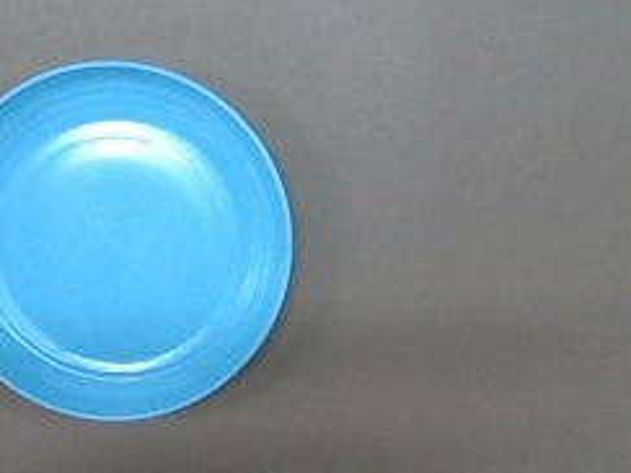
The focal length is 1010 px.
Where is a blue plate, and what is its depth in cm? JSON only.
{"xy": [109, 244], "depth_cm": 56.7}
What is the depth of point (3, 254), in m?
0.567
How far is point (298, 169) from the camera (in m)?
0.564
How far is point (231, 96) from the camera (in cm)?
56.1
